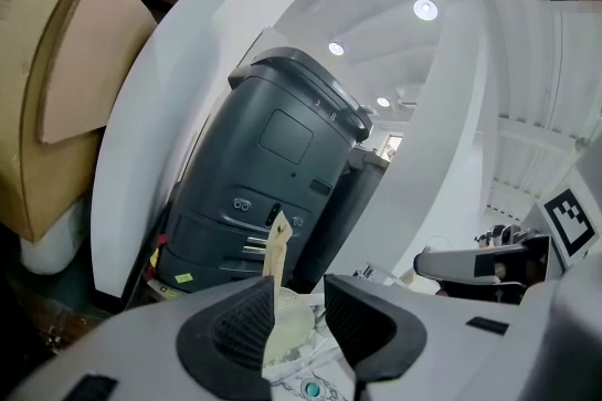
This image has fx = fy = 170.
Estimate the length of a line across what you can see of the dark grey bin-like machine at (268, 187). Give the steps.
Actual size ≈ 52.0 cm
Opposite edges: (196, 147), (320, 216)
Size in the image = sqrt((320 - 196)^2 + (216 - 147)^2) = 142 px
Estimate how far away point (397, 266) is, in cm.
50.2
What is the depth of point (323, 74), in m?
0.413
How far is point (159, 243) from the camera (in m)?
0.480
